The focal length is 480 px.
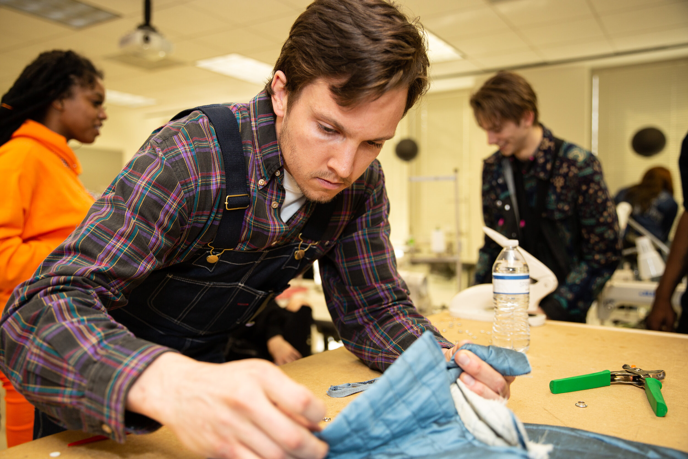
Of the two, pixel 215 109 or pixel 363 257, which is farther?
pixel 363 257

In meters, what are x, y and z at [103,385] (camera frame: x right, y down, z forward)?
(-0.30, 0.20, 0.61)

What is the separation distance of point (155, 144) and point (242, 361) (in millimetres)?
452

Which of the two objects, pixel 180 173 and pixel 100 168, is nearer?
pixel 180 173

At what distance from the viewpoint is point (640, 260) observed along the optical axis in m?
3.07

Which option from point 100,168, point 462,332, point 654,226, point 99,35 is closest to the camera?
point 462,332

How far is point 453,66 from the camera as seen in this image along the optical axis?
588cm

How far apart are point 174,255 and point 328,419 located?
0.42m

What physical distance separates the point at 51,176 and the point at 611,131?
6103 millimetres

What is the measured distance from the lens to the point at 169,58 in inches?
216

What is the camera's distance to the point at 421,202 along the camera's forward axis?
713 centimetres

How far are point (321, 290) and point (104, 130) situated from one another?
6.44 meters

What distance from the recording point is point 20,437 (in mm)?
1365

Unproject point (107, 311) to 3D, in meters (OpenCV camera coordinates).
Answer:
(-0.37, 0.13, 0.74)

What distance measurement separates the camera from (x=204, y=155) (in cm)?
87

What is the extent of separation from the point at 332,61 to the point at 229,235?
383 mm

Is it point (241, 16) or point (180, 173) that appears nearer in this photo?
point (180, 173)

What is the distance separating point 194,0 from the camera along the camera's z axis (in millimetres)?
3959

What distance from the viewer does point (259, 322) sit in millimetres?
2607

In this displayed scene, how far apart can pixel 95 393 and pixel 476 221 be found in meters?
6.36

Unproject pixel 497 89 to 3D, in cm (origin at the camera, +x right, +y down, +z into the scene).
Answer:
(73, -66, 228)

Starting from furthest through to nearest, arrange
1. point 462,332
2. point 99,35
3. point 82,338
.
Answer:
point 99,35 → point 462,332 → point 82,338

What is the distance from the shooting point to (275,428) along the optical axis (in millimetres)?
531
